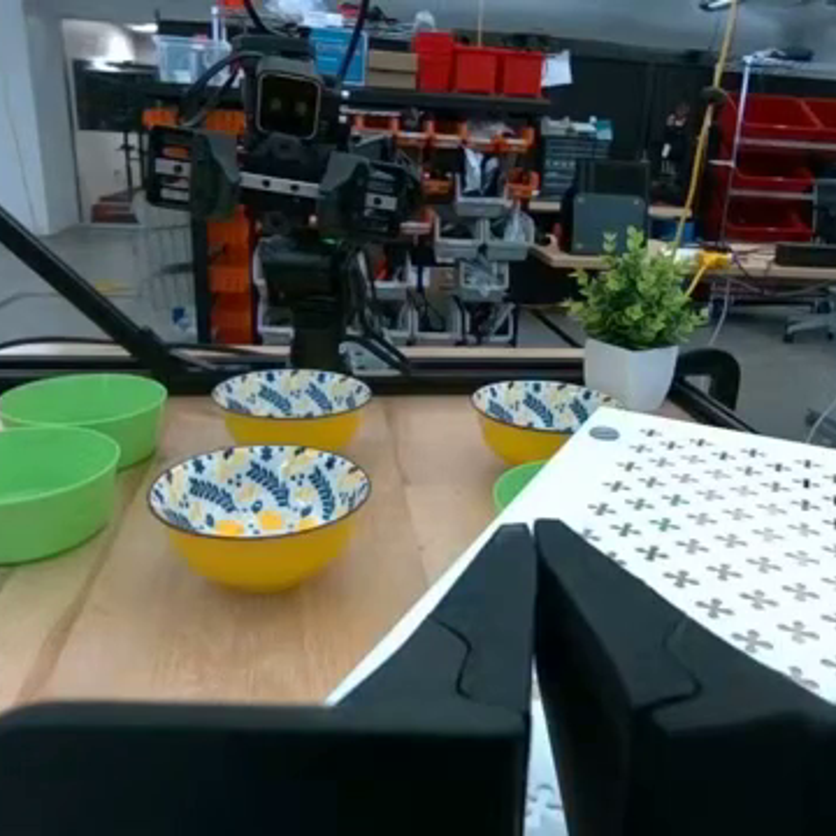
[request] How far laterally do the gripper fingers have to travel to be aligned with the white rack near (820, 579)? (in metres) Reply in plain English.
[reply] My estimate is 0.072 meters to the right.
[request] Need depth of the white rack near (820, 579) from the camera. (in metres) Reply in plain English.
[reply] The camera is 0.167 meters from the white rack near (820, 579).
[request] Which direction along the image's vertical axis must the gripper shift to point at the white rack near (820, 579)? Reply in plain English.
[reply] Nudge it down.
